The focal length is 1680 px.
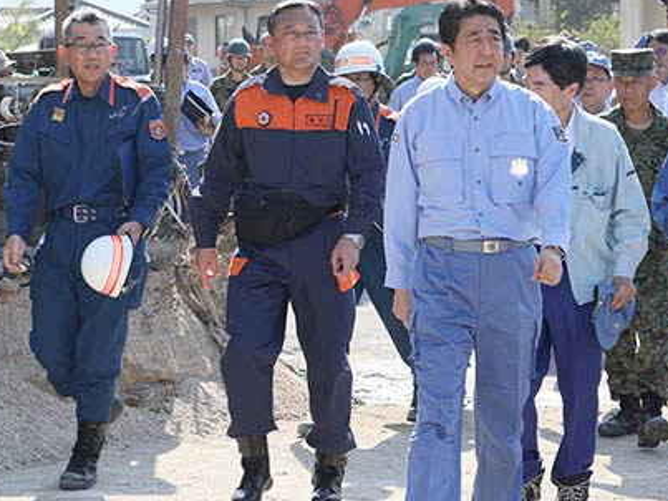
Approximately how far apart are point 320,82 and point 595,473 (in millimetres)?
2393

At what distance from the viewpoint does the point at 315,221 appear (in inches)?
261

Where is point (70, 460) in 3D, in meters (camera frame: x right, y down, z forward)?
(-1.15, 0.91, 7.27)

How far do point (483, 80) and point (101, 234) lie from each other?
7.19 feet

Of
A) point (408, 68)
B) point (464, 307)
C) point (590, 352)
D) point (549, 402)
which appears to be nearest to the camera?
point (464, 307)

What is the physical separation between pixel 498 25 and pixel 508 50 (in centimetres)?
15

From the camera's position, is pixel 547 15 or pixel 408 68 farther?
pixel 547 15

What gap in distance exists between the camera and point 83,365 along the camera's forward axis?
7187mm

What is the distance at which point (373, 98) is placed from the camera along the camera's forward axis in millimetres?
8930

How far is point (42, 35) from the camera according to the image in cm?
1364

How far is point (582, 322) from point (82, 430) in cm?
224

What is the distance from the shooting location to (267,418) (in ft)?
22.3

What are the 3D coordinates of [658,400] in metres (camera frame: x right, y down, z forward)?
(1.63, 0.75, 8.44)

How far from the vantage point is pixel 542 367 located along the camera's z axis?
21.9ft

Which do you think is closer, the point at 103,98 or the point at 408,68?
the point at 103,98

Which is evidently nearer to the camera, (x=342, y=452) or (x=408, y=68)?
(x=342, y=452)

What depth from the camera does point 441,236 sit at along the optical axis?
18.3 feet

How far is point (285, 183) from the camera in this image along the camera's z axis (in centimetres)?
661

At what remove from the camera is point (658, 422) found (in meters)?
8.26

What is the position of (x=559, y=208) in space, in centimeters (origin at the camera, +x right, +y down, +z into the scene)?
(75, -14, 560)

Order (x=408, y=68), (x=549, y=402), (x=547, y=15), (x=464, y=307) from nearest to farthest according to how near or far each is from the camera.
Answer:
(x=464, y=307) < (x=549, y=402) < (x=408, y=68) < (x=547, y=15)

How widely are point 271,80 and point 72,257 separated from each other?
1.21 metres

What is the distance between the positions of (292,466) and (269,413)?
103 cm
